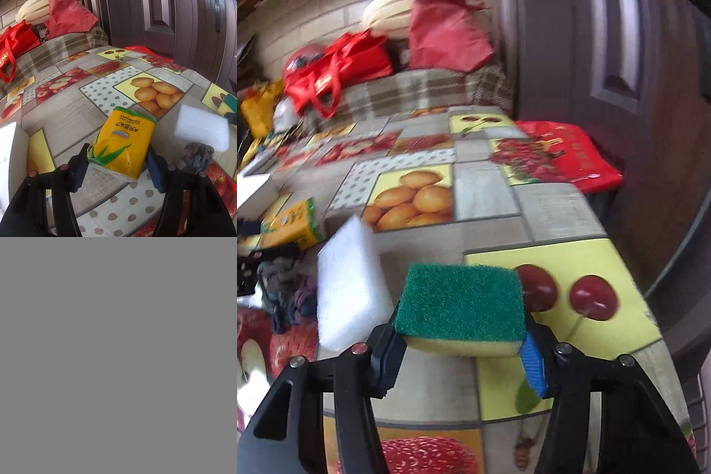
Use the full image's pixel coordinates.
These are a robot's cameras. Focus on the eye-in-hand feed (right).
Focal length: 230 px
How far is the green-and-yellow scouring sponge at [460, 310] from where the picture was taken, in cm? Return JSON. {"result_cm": 9.6}
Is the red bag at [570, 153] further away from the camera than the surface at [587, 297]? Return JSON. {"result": true}
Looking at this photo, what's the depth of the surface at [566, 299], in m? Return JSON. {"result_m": 0.136}
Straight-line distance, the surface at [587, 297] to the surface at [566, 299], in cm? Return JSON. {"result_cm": 1.6}
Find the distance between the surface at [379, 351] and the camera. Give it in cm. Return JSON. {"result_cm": 7.2}
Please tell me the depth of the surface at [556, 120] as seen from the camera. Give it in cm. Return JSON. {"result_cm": 64.0}
